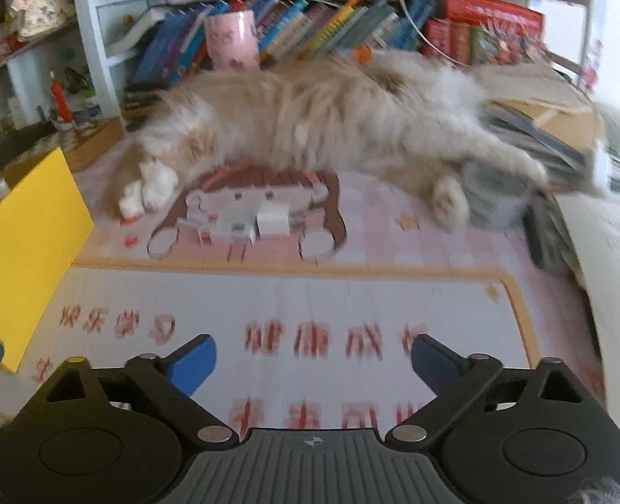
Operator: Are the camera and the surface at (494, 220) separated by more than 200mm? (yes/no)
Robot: yes
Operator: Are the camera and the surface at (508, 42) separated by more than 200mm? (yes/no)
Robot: yes
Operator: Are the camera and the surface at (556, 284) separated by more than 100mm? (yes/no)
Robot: yes
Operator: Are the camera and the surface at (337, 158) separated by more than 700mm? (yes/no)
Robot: no
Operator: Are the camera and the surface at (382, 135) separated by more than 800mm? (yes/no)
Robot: no
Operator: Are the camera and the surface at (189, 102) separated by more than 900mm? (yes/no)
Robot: no
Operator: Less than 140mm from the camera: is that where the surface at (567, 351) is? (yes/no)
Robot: no
